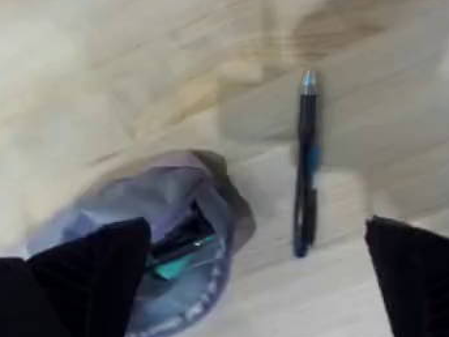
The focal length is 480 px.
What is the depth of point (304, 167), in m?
0.350
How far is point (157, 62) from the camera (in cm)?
34.9
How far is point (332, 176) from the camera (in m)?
0.356
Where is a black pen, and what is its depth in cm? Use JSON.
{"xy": [307, 124], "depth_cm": 33.7}
